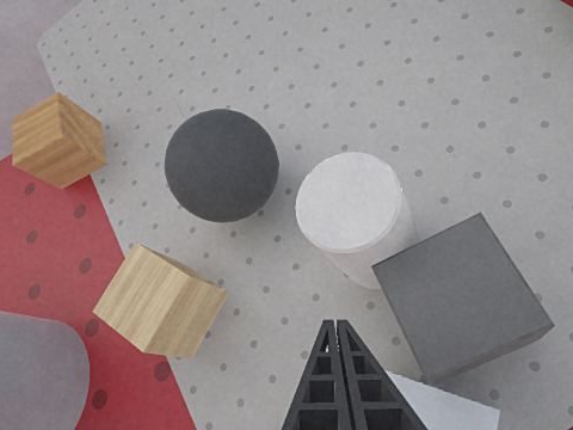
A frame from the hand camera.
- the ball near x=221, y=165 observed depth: 19.8cm
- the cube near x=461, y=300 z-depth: 14.8cm
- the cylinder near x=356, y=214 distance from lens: 15.3cm
